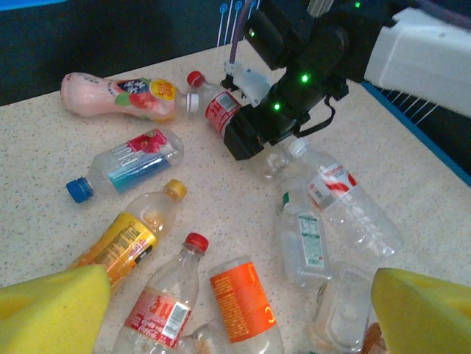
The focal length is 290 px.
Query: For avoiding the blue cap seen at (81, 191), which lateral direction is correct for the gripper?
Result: Right.
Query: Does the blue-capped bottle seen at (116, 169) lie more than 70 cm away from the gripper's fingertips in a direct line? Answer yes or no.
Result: No.
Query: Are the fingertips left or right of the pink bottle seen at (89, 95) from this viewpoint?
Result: Right.
